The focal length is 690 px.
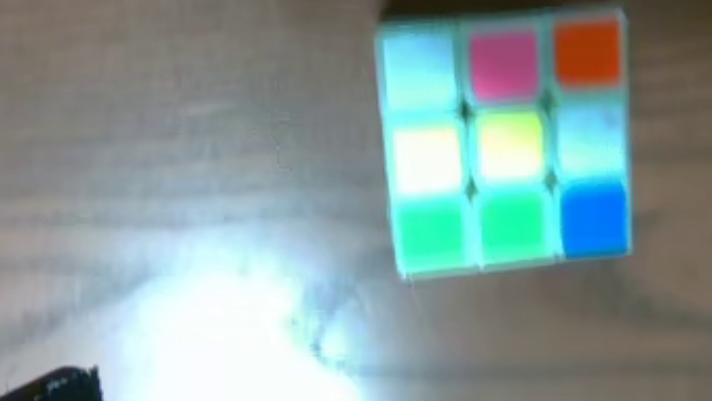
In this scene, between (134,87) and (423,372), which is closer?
(134,87)

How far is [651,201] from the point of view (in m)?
0.212

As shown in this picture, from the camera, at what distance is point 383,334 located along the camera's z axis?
0.224 metres

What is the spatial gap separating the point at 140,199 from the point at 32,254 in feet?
0.123

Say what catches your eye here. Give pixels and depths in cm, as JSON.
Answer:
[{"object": "colour cube", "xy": [503, 140], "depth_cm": 15.1}]

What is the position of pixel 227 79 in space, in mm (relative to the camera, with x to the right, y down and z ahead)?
(-37, -36, 204)

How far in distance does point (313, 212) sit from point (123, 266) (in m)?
0.061

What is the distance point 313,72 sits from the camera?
0.668ft

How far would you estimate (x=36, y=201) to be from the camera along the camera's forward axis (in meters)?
0.215

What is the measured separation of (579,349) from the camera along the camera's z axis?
0.225m

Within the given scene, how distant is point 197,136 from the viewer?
0.685 ft

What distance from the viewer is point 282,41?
0.201 m

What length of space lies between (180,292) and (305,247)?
1.64 inches

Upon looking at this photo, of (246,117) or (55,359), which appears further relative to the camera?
(55,359)

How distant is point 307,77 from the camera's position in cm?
20.4

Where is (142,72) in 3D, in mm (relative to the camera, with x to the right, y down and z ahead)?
(-61, -37, 204)

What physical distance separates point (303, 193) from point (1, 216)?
9.0 centimetres

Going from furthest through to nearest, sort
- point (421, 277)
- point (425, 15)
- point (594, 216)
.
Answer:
point (421, 277)
point (425, 15)
point (594, 216)
